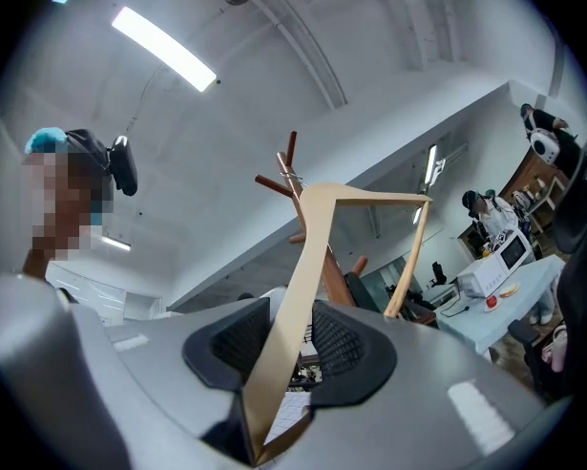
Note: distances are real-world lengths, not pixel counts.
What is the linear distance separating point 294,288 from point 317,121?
230.5 cm

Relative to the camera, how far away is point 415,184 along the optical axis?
3.384 meters

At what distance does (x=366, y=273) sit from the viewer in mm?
5638

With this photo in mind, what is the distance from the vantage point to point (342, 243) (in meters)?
5.436

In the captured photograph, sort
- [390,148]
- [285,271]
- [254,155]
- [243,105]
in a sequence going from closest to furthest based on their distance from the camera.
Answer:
[390,148], [243,105], [254,155], [285,271]

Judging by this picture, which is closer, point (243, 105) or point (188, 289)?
point (243, 105)

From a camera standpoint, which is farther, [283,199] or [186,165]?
[186,165]

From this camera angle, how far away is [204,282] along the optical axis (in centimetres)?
204.2

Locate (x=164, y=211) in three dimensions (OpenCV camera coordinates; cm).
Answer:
(-263.6, -45.5, 233.0)

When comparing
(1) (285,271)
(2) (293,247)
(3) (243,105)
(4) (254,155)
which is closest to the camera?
(3) (243,105)

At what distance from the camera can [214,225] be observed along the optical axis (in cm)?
238.8

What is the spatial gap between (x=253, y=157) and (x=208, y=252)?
1740 mm

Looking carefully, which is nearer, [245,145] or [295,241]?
[295,241]

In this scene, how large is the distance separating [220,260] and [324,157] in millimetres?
1884

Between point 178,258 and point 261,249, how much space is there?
2905mm

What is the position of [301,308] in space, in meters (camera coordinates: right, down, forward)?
(0.006, 0.057, 0.106)

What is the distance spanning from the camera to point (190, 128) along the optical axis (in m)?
1.451

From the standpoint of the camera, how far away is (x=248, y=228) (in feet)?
5.796

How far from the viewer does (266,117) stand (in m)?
1.635

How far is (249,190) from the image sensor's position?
6.830 ft

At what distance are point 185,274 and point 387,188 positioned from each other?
207.33 inches

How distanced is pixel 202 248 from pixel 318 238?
2841 mm

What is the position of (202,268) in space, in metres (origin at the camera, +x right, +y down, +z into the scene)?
(-1.516, 0.579, 2.151)
